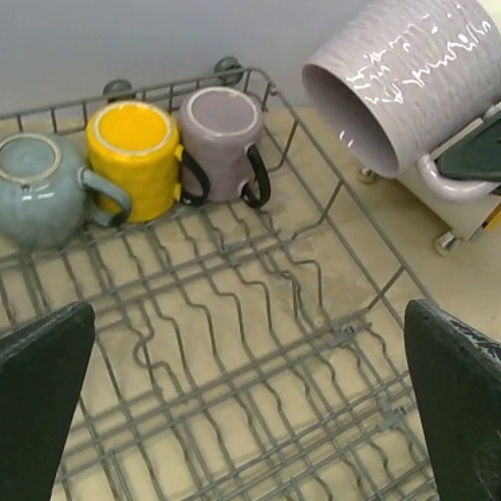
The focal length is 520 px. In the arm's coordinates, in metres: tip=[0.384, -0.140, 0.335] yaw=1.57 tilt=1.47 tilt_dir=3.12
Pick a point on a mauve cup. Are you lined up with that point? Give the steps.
Mauve cup: pixel (221, 125)
Going straight down, the gripper lands at: (175, 497)
Error right in the picture ~ 0.004 m
Error up in the picture ~ 0.304 m
Picture right, in the arm's axes = (cos(yaw), sin(yaw)) = (cos(1.57), sin(1.57)) = (0.001, 1.000)
Picture up, in the arm's axes = (-sin(yaw), cos(yaw)) = (-1.000, 0.001)
Move = error right * picture right + error up * picture up = 0.004 * (0.001, 1.000) + 0.304 * (-1.000, 0.001) = (-0.304, 0.004) m
Target = tip + move = (0.384, -0.140) + (-0.304, 0.004) = (0.080, -0.136) m
Distance to move = sqrt((-0.304)**2 + 0.004**2) = 0.304 m
Lined up (within 0.02 m)? 0.304 >= 0.02, so no
